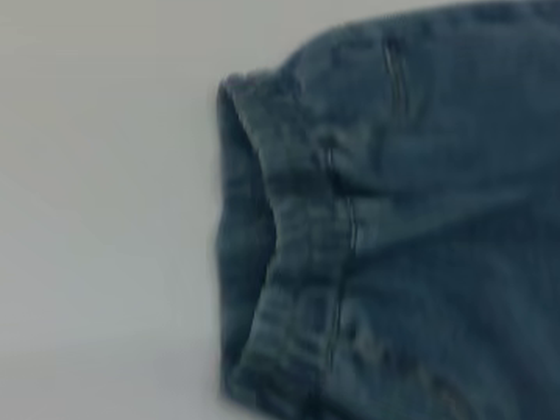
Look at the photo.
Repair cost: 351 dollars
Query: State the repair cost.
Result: The repair cost is 351 dollars.
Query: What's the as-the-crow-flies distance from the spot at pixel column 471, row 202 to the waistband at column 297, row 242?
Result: About 10.5cm.
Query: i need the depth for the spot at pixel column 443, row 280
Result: About 52.4cm.
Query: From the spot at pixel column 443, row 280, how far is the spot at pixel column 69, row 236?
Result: About 21.4cm.
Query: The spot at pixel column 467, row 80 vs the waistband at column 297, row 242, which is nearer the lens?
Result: The waistband at column 297, row 242.
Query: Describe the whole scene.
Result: A blue denim garment lies on its side across the right part of the view, with its gathered waist opening facing left. The surface around it is plain and pale, with nothing else on it. The image is dim and somewhat blurry.
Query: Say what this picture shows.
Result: A blue denim garment with a gathered elastic waist lies sideways on a plain, pale surface.
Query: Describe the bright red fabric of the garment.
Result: The fabric is blue, not red.
